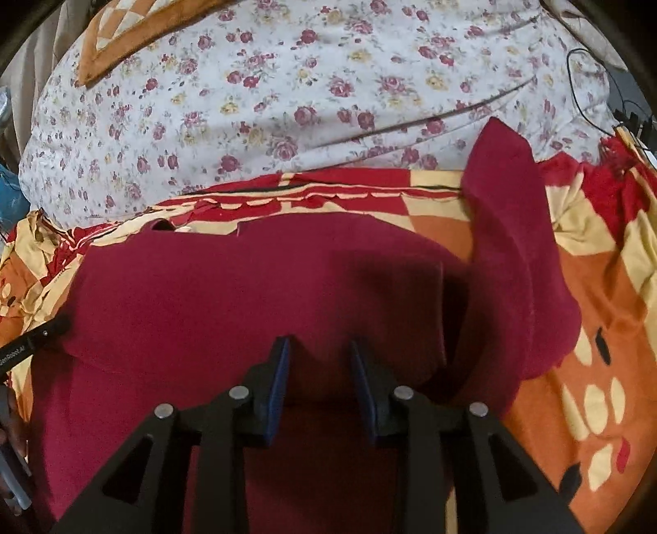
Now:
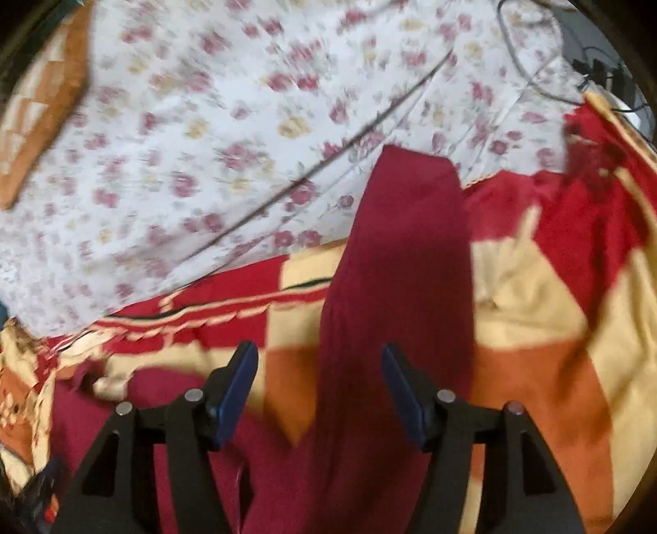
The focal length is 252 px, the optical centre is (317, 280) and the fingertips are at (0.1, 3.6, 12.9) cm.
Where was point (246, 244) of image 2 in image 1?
[382, 148]
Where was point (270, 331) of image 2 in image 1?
[407, 207]
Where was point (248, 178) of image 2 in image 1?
[401, 100]
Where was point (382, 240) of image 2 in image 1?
[491, 173]
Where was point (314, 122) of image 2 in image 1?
[450, 85]
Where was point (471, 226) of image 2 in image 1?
[544, 177]
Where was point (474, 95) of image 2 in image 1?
[545, 108]
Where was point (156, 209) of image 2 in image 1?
[307, 97]
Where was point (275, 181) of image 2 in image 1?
[423, 109]
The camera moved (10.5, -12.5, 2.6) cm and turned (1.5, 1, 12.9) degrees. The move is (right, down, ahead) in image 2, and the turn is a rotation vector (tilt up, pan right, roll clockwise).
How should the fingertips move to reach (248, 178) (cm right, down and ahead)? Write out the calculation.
Same point in image 1: (401, 100)
Lens distortion: too large to triangulate
Estimated depth ≈ 20.4 cm
Right of the camera ≈ -6.1 cm
Down from the camera ≈ -9.1 cm
Offset = (right, down, depth) - fingertips = (-6.1, -9.1, 20.4) - (0.1, 3.6, 12.9) = (-6.2, -12.7, 7.5) cm
Between the fingers? no
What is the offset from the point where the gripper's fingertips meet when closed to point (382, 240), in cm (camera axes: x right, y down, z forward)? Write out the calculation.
Same point in image 1: (491, 173)
Lens distortion: too large to triangulate
Estimated depth ≈ 17.2 cm
Right of the camera = (x - centre x) × depth / focal length = (382 - 317) × 17.2 / 252 = 4.4 cm
Down from the camera = (y - centre y) × depth / focal length = (240 - 280) × 17.2 / 252 = -2.7 cm
Offset = (right, down, depth) - fingertips = (4.4, -2.7, 17.2) - (0.1, 3.6, 12.9) = (4.3, -6.3, 4.3) cm
Between the fingers? no
